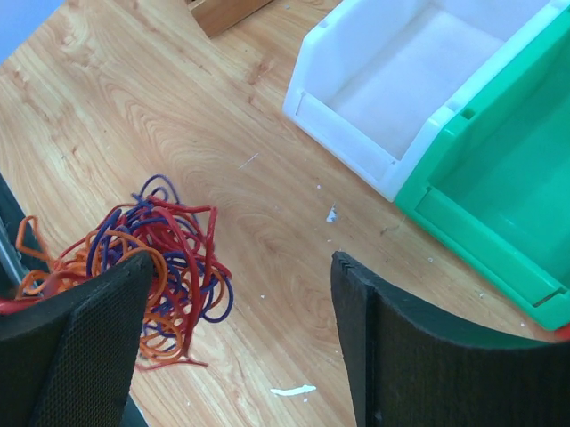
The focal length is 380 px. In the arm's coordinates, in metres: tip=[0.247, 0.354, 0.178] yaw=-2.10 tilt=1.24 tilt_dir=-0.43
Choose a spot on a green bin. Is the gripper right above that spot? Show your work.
Green bin: pixel (519, 191)
Spot straight below the gripper: (310, 307)
Offset right in the picture ≈ 0.158 m
Offset up in the picture ≈ 0.076 m
Picture right, in the arm's axes = (cos(yaw), sin(yaw)) = (cos(-2.10), sin(-2.10)) = (-0.505, -0.863)
Picture up, in the arm's axes = (-sin(yaw), cos(yaw)) = (0.863, -0.505)
Move = offset right × picture right + offset up × picture up = 0.158 × (-0.505, -0.863) + 0.076 × (0.863, -0.505) = (-0.014, -0.175) m
New position = tip + move = (0.247, 0.354) + (-0.014, -0.175) = (0.233, 0.179) m
Distance to move = √((-0.014)² + (-0.175)²) = 0.176 m
Lined up (within 0.02 m)? 0.176 ≥ 0.02, so no
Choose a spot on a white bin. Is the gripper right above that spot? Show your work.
White bin: pixel (401, 57)
Spot straight below the gripper: (310, 307)
Offset right in the picture ≈ 0.093 m
Offset up in the picture ≈ 0.211 m
Picture right, in the arm's axes = (cos(yaw), sin(yaw)) = (cos(-2.10), sin(-2.10)) = (-0.505, -0.863)
Picture up, in the arm's axes = (-sin(yaw), cos(yaw)) = (0.863, -0.505)
Move = offset right × picture right + offset up × picture up = 0.093 × (-0.505, -0.863) + 0.211 × (0.863, -0.505) = (0.135, -0.187) m
New position = tip + move = (0.247, 0.354) + (0.135, -0.187) = (0.382, 0.167) m
Distance to move = √(0.135² + (-0.187)²) = 0.231 m
Lined up (within 0.02 m)? 0.231 ≥ 0.02, so no
